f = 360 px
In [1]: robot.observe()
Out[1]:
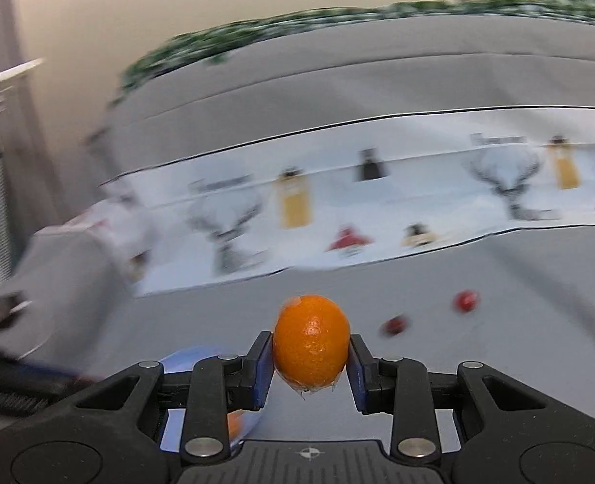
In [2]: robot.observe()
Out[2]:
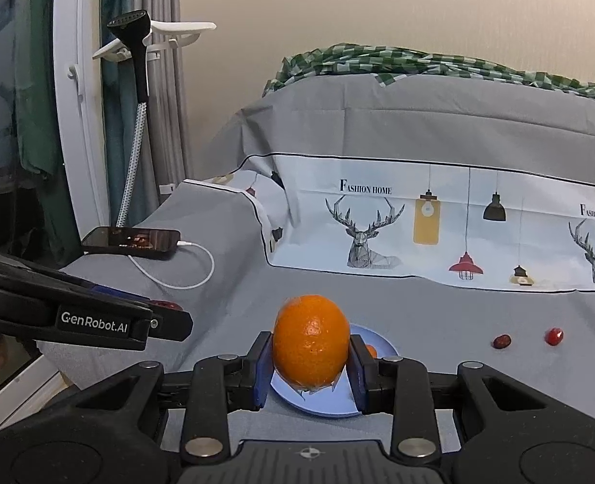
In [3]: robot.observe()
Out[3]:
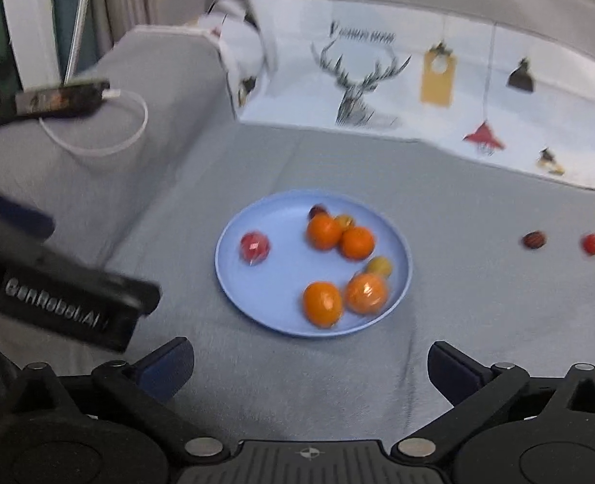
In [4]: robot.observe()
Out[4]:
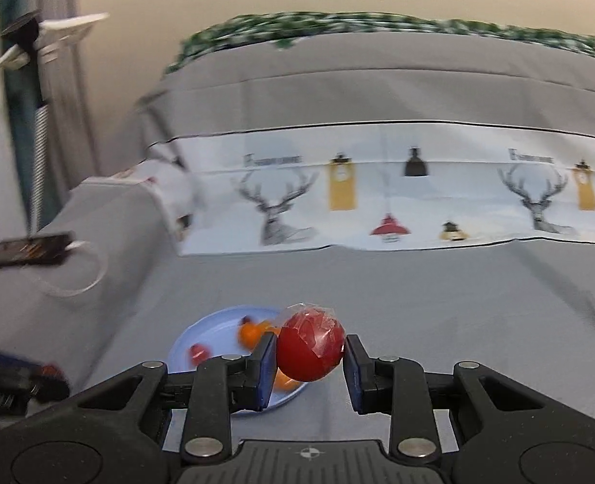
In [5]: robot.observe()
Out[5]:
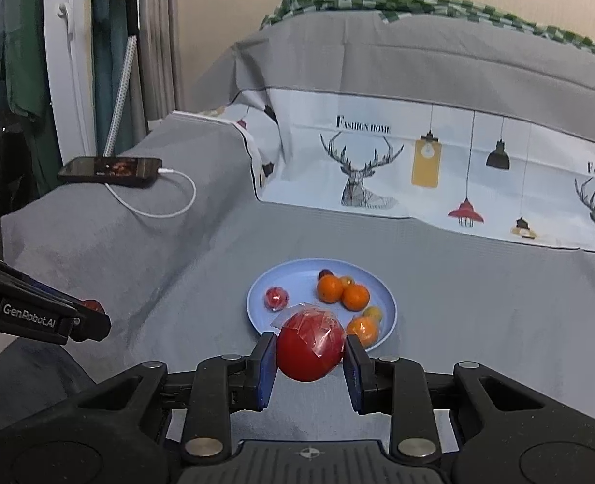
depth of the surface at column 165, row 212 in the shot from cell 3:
44.6 centimeters
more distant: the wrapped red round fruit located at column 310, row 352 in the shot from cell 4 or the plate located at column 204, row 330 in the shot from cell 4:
the plate
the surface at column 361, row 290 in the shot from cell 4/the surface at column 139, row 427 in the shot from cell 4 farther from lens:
the surface at column 361, row 290 in the shot from cell 4
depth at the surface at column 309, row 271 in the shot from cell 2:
79.8 centimeters
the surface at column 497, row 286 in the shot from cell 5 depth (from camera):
53.0 centimeters
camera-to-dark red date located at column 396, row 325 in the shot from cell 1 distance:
46.8 centimeters
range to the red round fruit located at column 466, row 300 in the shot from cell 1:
47.1 centimeters
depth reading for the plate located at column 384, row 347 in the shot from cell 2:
53.0 centimeters
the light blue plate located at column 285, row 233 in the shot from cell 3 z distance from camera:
40.9 centimeters
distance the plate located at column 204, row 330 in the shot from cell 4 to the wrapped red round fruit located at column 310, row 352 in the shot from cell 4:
41.7 centimeters
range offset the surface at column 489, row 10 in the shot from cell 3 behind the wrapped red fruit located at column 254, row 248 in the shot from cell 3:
14.0 centimeters
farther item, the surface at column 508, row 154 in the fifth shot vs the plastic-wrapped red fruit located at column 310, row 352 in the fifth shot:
the surface at column 508, row 154 in the fifth shot
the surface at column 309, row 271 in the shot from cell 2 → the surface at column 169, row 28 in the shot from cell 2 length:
72.3 centimeters
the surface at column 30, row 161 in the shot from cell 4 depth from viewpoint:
85.8 centimeters
